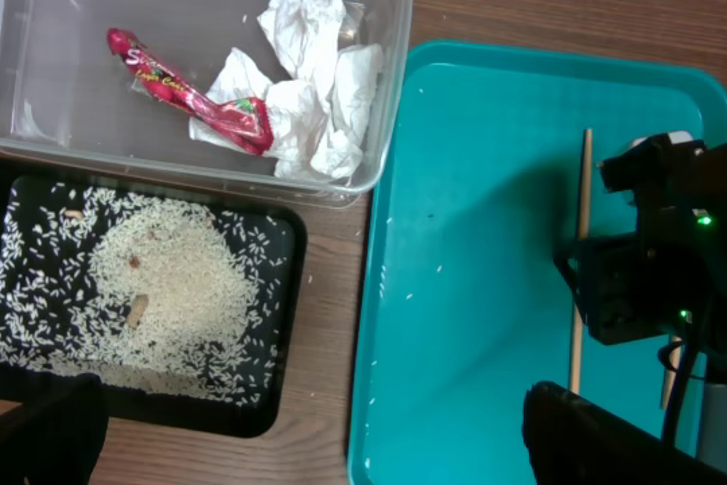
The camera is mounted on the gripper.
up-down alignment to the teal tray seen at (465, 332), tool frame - down 7 in
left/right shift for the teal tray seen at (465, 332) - right 5 in
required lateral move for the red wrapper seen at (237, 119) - left
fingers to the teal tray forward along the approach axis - 9 in
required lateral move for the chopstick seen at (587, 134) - right
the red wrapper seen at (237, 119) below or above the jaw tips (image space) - above
